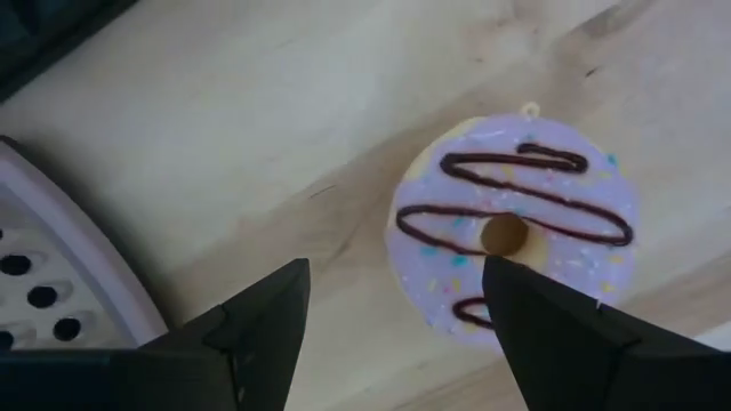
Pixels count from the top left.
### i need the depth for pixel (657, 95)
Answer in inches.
5.2 inches

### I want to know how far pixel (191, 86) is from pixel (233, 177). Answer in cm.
3.8 centimetres

